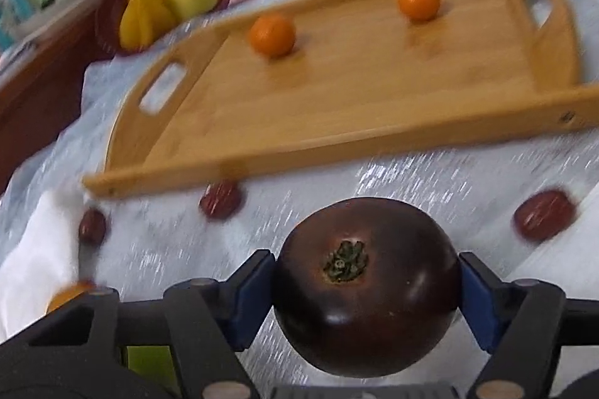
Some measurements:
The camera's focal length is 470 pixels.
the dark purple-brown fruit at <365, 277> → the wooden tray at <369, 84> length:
8.9 inches.
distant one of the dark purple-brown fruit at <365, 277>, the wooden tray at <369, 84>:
The wooden tray.
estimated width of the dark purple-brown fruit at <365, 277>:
2.1 inches.
